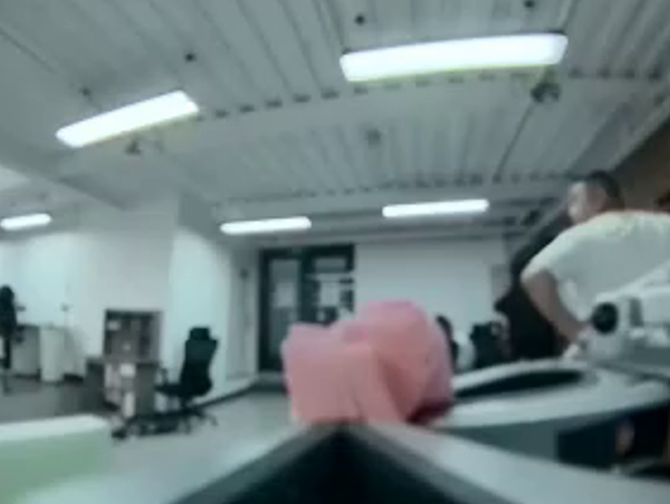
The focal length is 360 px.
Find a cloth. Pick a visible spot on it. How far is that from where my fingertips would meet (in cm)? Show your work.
Where the fingertips would meet: pixel (357, 408), depth ~ 11.0 cm
Cloth: pixel (367, 364), depth ~ 12.5 cm
Forward = object depth - fingertip depth = 12.5 - 11.0 = 1.5 cm
Right of the fingertips ~ 0.4 cm
Down from the fingertips ~ -1.0 cm
Total distance = sqrt(forward**2 + right**2 + down**2) = sqrt(1.5**2 + 0.4**2 + (-1.0)**2) = 1.8 cm
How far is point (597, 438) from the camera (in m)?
0.100
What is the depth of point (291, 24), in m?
1.933
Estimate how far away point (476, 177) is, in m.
4.033
